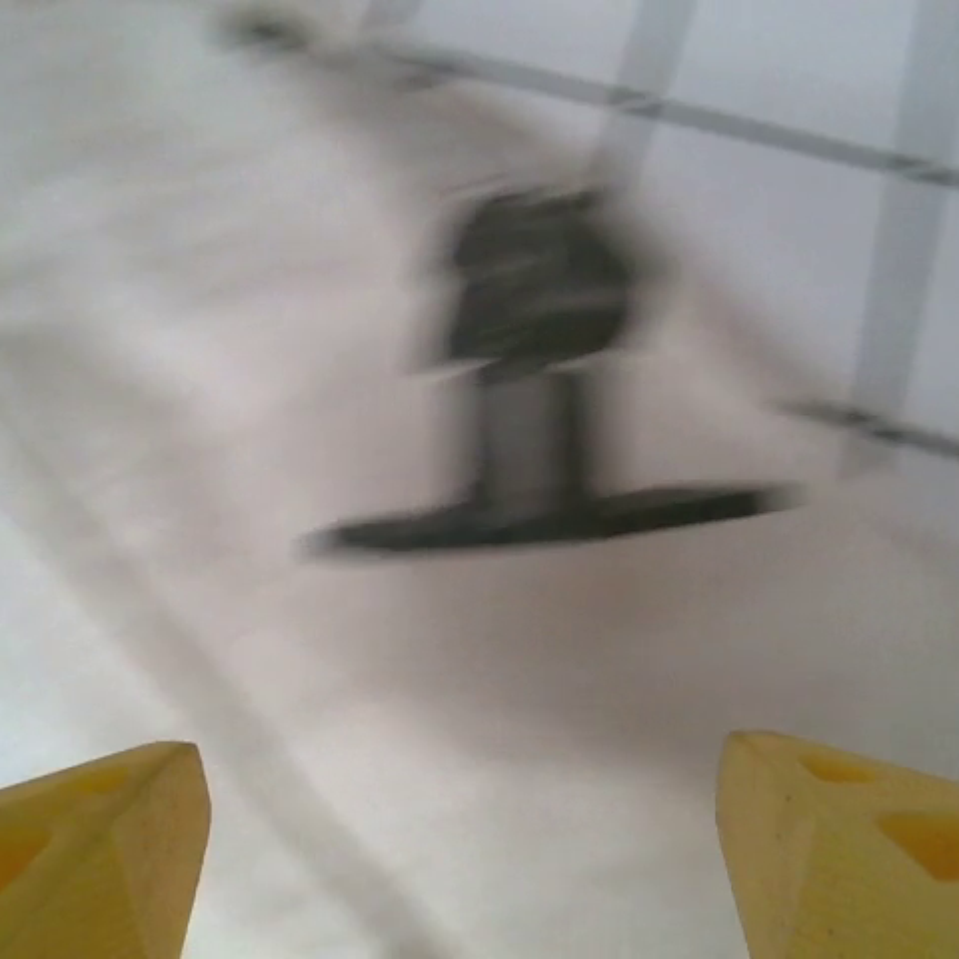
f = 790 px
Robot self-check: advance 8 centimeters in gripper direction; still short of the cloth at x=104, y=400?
yes
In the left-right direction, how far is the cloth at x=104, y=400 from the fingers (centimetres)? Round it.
11 centimeters left
